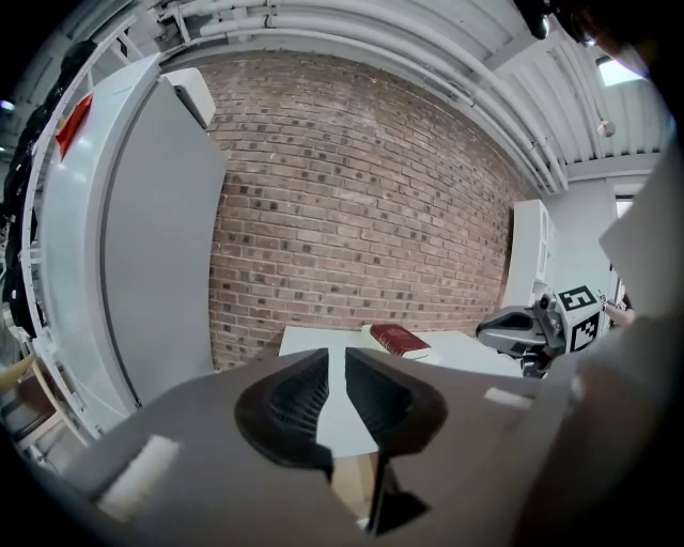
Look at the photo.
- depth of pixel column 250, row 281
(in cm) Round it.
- It's 71 cm away.
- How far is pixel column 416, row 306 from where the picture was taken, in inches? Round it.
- Close to 36 in.
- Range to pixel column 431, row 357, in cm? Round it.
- That's 54 cm.
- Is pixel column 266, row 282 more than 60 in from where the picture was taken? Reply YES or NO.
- NO
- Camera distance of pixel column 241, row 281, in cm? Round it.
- That's 70 cm.
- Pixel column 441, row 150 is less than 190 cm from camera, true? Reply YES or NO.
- YES
